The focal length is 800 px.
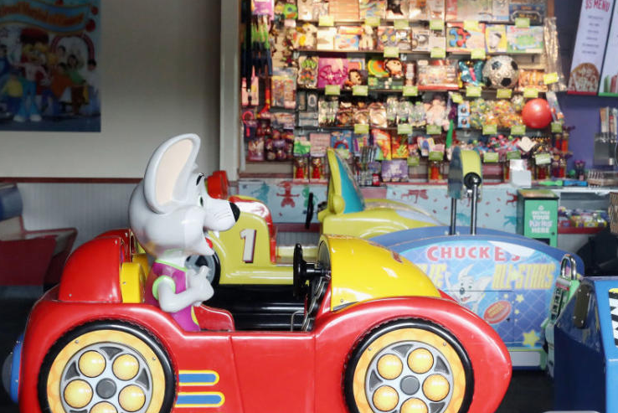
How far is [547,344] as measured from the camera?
387 cm

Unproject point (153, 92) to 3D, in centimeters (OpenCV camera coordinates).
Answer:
(-128, -94, 667)

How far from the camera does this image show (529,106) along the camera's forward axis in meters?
6.92

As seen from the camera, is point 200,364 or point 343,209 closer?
point 200,364

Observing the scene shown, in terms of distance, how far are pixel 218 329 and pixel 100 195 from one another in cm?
428

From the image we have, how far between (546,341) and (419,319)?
2005 mm

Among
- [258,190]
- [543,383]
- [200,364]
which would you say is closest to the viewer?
[200,364]

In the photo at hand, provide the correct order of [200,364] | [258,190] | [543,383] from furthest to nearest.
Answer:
[258,190] > [543,383] > [200,364]

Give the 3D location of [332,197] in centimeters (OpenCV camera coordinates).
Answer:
(14, -5, 455)

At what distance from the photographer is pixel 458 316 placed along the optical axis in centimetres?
210

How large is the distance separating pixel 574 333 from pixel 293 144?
4.66m

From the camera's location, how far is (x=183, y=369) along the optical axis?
6.91 feet

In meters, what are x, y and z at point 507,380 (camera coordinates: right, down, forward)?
(0.53, 0.46, 2.11)

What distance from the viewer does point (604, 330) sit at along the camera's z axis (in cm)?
219

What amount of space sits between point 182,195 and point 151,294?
312 millimetres

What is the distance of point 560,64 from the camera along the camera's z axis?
24.1ft

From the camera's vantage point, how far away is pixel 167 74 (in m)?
6.66

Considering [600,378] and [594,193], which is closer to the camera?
[600,378]

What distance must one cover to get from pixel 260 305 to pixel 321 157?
3.58 meters

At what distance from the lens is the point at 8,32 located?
6523mm

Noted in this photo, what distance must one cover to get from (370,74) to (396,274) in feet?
15.9

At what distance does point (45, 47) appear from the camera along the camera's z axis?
6556 millimetres

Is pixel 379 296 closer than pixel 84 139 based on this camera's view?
Yes
